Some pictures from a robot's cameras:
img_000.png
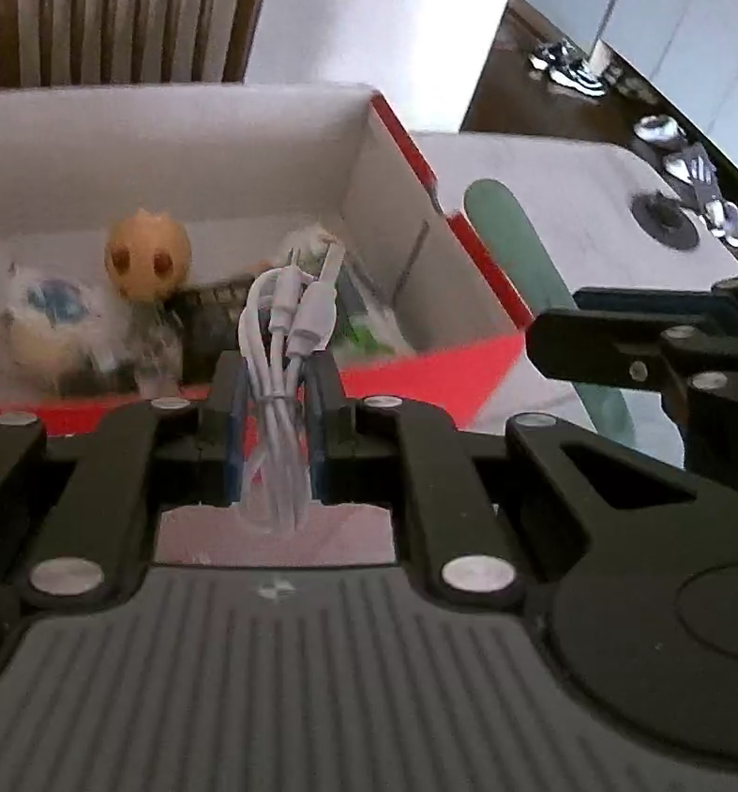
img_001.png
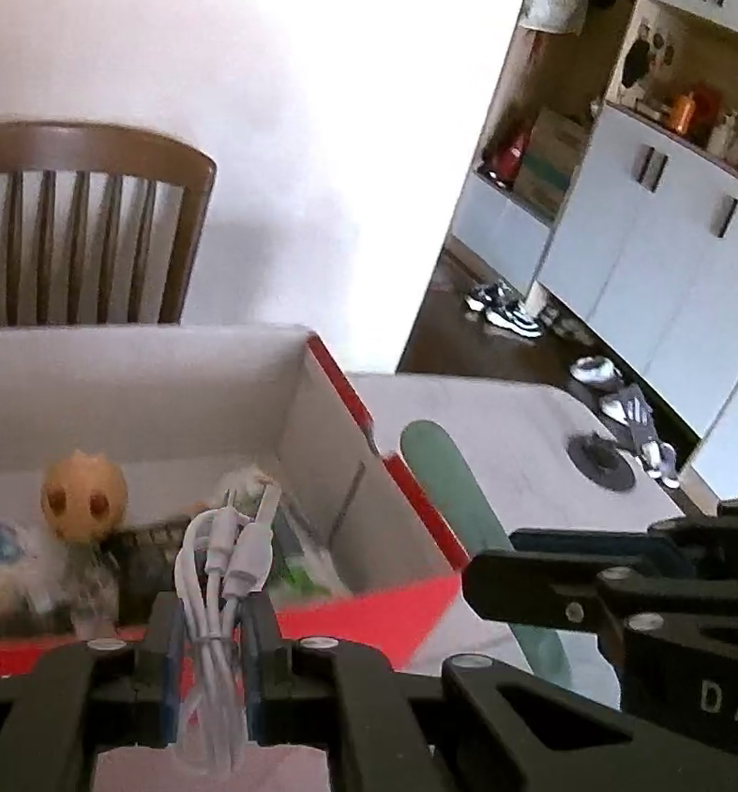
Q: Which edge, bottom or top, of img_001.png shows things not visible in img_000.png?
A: top
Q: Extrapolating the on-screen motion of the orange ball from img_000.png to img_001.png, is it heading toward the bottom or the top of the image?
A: the bottom
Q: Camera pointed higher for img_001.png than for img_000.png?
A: yes
